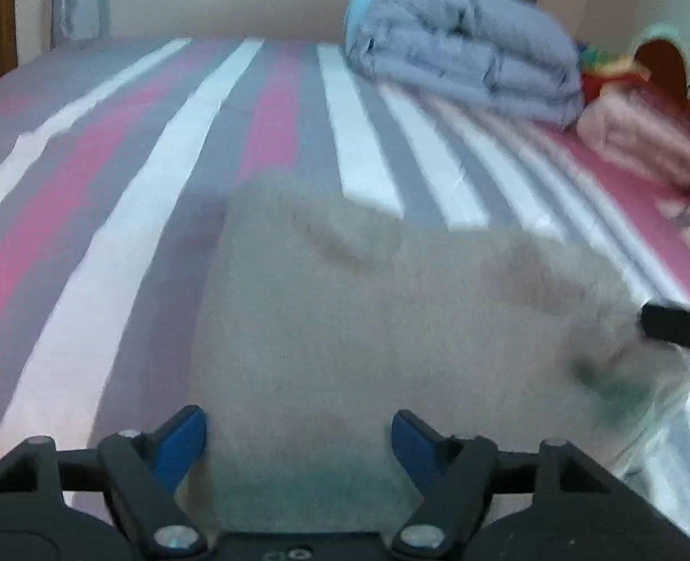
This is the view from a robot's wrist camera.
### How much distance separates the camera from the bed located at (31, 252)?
254 millimeters

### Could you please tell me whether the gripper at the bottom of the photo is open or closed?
The gripper is open.

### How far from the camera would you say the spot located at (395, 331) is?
211 millimeters

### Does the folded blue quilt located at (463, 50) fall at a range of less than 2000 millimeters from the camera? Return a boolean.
true

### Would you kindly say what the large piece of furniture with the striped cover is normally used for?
Sleeping or resting

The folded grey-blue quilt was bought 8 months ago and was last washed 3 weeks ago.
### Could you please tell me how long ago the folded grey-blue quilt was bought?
8 months ago

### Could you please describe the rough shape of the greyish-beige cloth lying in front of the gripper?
Roughly rectangular

